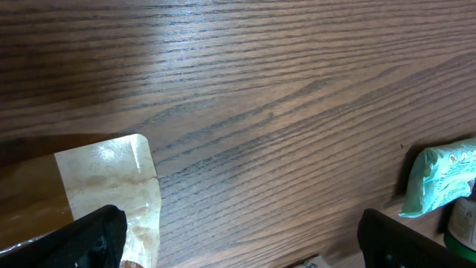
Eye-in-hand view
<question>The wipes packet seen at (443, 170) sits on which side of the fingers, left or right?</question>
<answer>right</answer>
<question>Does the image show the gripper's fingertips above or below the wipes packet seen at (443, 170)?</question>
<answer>below</answer>
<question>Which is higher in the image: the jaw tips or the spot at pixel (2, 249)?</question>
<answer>the jaw tips</answer>
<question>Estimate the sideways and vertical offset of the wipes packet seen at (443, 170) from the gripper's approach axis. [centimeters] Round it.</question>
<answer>19 right; 6 down</answer>
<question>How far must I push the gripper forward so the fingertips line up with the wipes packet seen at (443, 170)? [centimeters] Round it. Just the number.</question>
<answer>12</answer>
